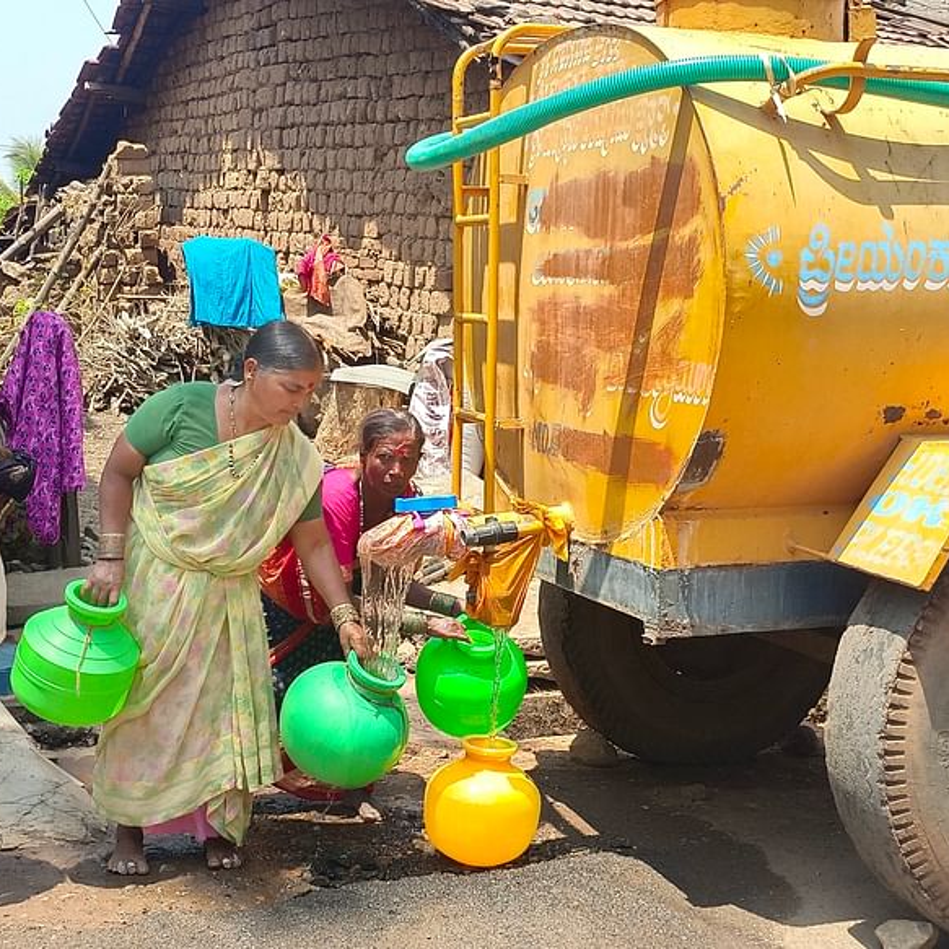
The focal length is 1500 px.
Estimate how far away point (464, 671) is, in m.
3.89
